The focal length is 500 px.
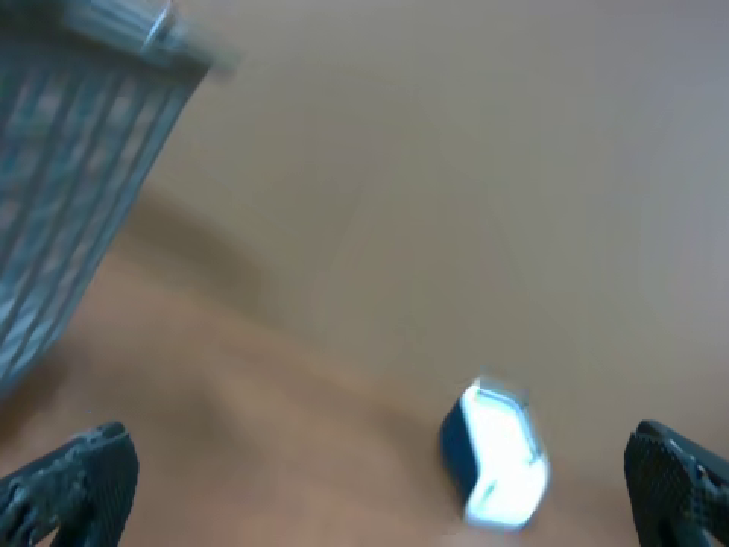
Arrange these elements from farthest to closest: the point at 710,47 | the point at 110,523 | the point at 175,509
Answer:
the point at 710,47, the point at 175,509, the point at 110,523

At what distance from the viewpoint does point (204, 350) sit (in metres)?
0.540

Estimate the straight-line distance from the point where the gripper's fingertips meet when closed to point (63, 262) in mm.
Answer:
257

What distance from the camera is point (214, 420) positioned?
44.6cm

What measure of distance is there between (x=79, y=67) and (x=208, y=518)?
299mm

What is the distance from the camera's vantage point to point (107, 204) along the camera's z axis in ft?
0.959

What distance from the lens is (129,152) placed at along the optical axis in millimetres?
273

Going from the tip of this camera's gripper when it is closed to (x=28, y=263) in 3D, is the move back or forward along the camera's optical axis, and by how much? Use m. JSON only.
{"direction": "forward", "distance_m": 0.145}

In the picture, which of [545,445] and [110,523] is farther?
[545,445]

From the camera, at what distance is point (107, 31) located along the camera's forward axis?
0.177m

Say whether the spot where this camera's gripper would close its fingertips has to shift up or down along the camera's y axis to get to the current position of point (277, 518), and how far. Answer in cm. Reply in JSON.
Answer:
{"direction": "down", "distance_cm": 15.3}

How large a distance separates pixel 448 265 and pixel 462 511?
0.284 m

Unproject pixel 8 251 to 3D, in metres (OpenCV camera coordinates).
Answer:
(-0.151, -0.009, 0.213)

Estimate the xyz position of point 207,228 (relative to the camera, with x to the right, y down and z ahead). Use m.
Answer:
(-0.191, -0.055, 0.608)

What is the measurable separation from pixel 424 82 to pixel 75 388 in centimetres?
45.6

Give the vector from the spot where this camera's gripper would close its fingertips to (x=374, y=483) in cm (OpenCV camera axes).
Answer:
(0.7, 16.8, 37.6)

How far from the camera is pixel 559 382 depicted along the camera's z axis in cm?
68.0

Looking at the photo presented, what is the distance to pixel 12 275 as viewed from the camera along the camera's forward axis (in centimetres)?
23.2

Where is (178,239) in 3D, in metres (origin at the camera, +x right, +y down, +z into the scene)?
(-0.227, -0.042, 0.611)

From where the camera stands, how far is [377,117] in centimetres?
56.7

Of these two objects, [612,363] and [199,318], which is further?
[612,363]

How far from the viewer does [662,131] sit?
22.54 inches

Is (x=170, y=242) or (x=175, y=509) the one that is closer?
(x=175, y=509)

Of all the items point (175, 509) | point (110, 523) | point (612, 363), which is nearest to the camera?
point (110, 523)

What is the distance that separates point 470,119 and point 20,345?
47.9cm

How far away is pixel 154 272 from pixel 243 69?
0.270m

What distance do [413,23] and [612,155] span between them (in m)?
0.282
